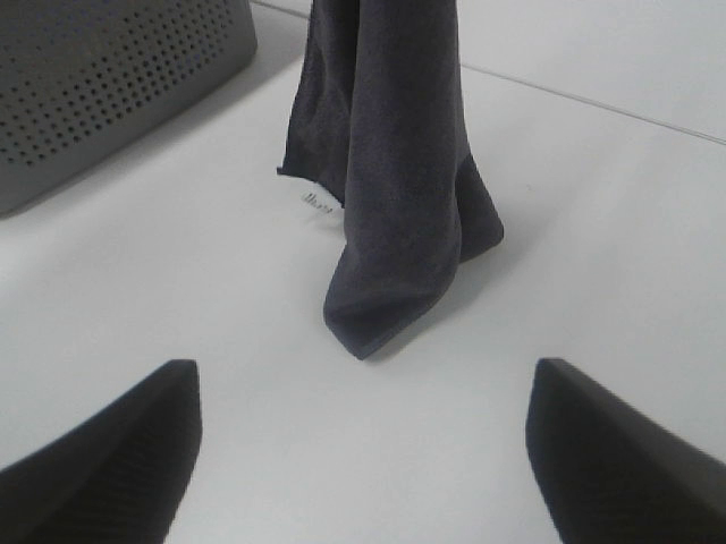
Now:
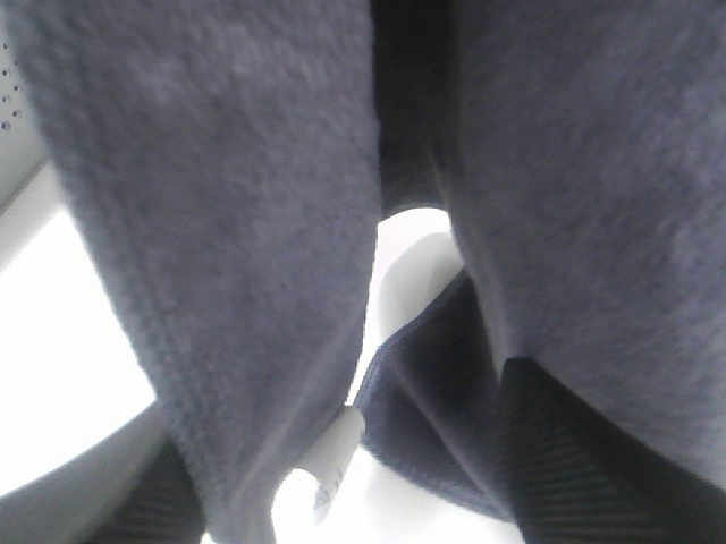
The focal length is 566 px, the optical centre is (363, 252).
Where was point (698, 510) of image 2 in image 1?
on the gripper
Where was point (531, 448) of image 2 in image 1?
on the gripper
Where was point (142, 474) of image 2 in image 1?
on the gripper
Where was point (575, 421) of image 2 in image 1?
on the gripper
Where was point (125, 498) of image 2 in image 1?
on the gripper
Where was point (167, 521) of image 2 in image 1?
on the gripper
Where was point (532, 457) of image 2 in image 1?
on the gripper
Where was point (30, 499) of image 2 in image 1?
on the gripper
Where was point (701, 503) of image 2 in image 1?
on the gripper
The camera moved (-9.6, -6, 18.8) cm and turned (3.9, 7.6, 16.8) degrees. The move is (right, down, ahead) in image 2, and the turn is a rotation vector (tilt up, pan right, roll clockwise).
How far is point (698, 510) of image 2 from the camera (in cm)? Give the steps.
Same point in image 1: it moves with the camera, so can't triangulate
Depth by eye ≈ 6.7 cm
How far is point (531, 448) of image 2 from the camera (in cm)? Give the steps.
Same point in image 1: it moves with the camera, so can't triangulate
Depth by eye ≈ 10.1 cm
